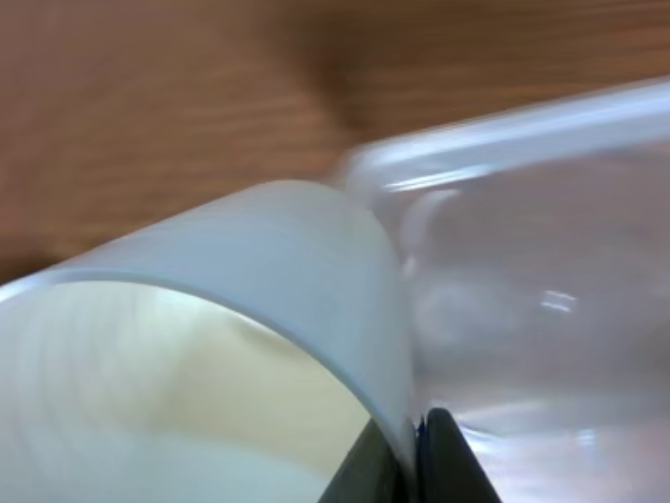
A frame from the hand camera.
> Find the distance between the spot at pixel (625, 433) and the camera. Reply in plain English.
Somewhere near 29.4 centimetres.
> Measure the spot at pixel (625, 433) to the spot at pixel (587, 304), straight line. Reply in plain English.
Somewhere around 7.9 centimetres.
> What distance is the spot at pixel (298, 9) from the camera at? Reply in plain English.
31.1 centimetres or so.
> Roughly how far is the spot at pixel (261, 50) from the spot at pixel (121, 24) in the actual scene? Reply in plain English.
Estimated: 8.4 centimetres.
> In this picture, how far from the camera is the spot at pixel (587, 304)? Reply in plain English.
About 29.3 centimetres.
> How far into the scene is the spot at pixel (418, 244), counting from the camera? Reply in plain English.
Somewhere near 30.7 centimetres.
